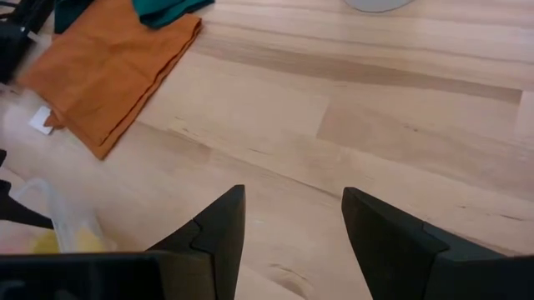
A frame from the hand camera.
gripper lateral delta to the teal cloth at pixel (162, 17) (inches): 6.4 left
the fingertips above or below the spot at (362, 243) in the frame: above
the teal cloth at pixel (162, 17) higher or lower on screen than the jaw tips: higher
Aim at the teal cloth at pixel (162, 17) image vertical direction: up
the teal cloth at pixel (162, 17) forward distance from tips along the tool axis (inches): 13.6
